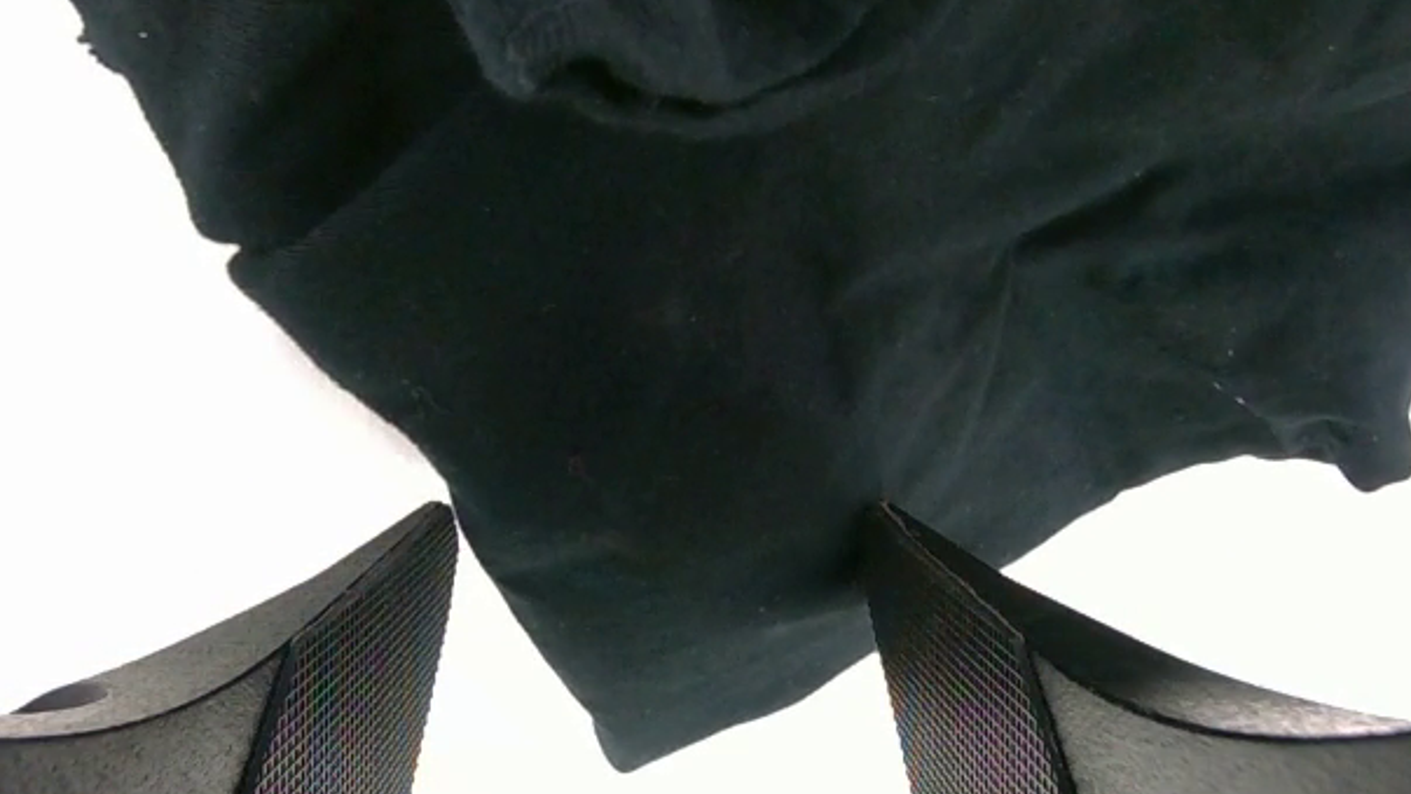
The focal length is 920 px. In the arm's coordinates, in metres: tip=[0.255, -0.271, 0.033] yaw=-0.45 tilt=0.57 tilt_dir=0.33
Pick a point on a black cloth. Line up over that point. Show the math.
Black cloth: pixel (738, 200)
Where the gripper would land: (655, 534)
Error right in the picture ≈ 0.001 m
Error up in the picture ≈ 0.059 m
Picture right, in the arm's axes = (cos(yaw), sin(yaw)) = (cos(-0.45), sin(-0.45)) = (0.900, -0.435)
Picture up, in the arm's axes = (-sin(yaw), cos(yaw)) = (0.435, 0.900)
Move = error right × picture right + error up × picture up = 0.001 × (0.900, -0.435) + 0.059 × (0.435, 0.900) = (0.027, 0.053) m
New position = tip + move = (0.255, -0.271) + (0.027, 0.053) = (0.282, -0.218) m
Length of the move = √(0.027² + 0.053²) = 0.059 m
Lined up to begin with (within 0.02 m)? 0.059 ≥ 0.02, so no
